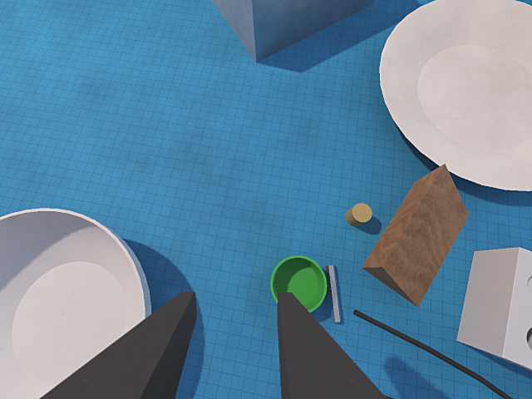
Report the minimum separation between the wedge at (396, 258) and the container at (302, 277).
About 4 cm
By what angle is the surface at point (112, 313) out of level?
About 0°
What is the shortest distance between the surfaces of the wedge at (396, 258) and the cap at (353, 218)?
About 2 cm
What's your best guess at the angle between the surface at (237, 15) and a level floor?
About 90°
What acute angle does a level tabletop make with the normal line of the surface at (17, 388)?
About 58°
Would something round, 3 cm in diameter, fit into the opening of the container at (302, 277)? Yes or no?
Yes
